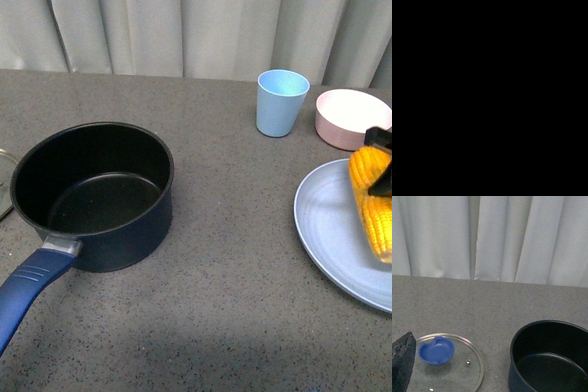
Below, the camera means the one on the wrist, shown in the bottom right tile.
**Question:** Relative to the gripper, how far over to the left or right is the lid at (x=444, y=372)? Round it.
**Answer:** Left: 9 cm.

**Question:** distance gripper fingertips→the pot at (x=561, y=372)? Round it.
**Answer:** 36 cm.

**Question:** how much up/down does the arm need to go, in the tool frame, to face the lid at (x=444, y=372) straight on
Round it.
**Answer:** Down: 25 cm.

